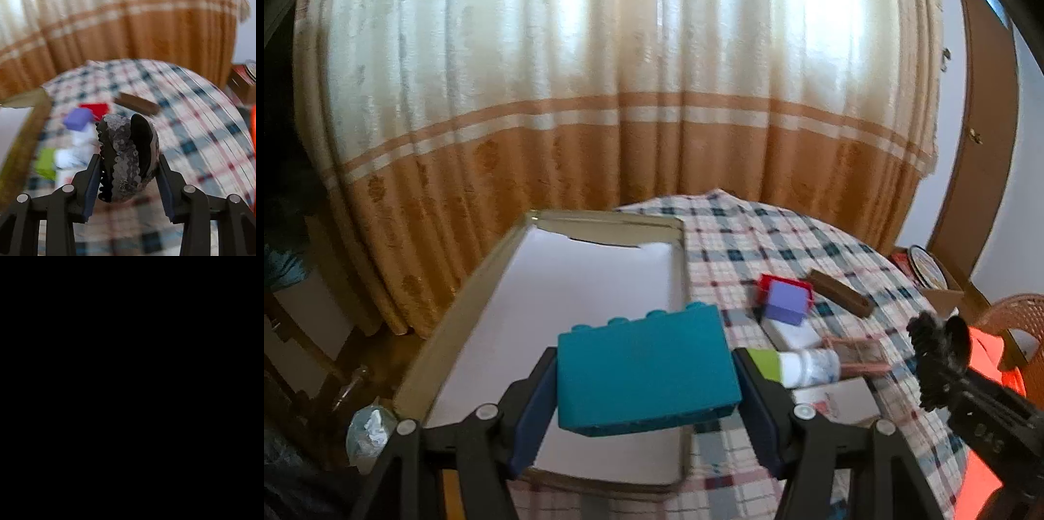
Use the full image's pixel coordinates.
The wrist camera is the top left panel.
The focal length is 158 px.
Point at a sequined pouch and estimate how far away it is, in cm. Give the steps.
Position in the image: (125, 154)
Opposite edges: (100, 158), (158, 156)
Apparent span = √((158 − 100)² + (158 − 156)²) = 58 px
Real span ≈ 4.0 cm
Distance from the camera = focal length × real span / apparent span = 158 × 4.0 / 58 = 10.9 cm
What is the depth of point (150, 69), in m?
0.383
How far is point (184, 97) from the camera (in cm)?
27.7
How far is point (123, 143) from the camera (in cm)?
10.9
